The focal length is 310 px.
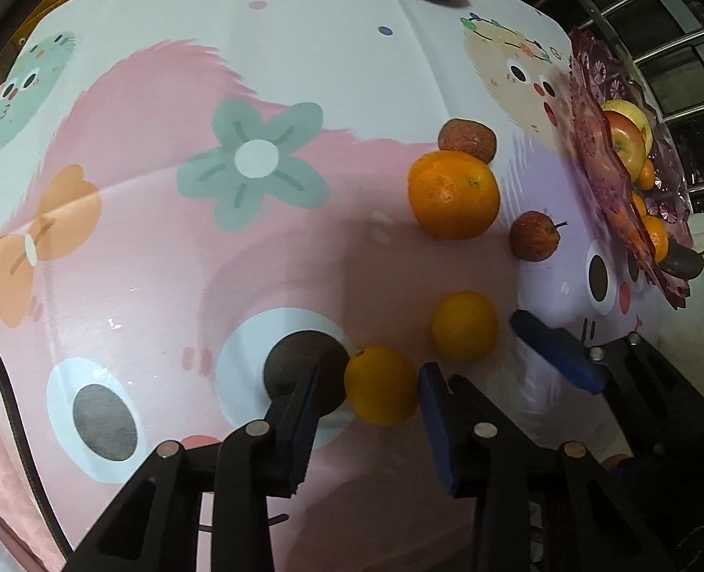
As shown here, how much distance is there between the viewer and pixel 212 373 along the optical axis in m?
0.122

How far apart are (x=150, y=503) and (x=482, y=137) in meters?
0.199

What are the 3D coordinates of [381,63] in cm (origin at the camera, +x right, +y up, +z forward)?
(1.6, 13.9, 15.4)

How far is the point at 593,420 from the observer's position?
0.198 metres

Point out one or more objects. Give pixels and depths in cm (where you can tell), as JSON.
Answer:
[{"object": "small orange", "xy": [381, 386], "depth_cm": 11.6}, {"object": "metal railing", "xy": [680, 43]}]

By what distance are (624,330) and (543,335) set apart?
0.675 feet

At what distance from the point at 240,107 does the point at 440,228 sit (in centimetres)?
11.7

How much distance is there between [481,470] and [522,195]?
0.178 metres

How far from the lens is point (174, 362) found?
117mm

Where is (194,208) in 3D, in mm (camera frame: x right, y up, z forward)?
(-72, 35, 123)

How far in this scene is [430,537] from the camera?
14.7 centimetres

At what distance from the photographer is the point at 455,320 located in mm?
129

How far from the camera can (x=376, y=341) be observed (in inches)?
5.65

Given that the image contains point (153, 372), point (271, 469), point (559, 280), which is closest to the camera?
point (271, 469)

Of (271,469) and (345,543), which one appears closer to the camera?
(271,469)

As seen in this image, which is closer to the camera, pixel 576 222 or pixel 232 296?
pixel 232 296

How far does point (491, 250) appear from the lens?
166 millimetres

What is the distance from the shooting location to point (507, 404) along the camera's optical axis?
0.165 metres
